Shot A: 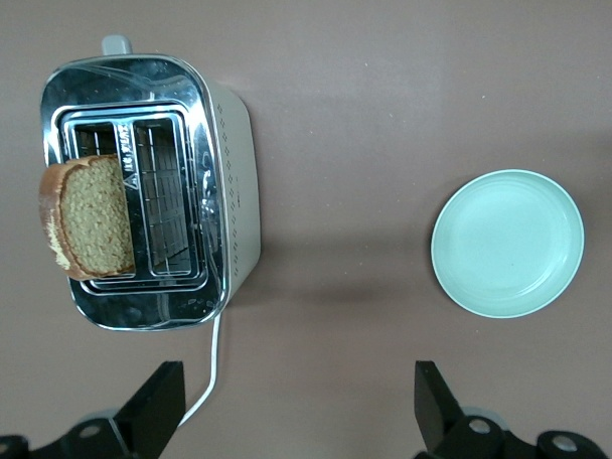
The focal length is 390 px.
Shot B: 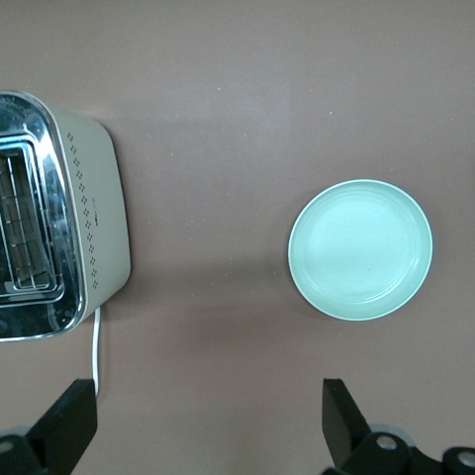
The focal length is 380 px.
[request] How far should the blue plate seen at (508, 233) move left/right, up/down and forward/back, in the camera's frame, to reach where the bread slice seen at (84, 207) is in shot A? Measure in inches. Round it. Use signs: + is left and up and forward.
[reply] 18, 1, -8
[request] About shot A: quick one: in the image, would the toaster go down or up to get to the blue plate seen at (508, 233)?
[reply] down
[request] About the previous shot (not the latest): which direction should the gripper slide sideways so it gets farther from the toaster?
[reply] right
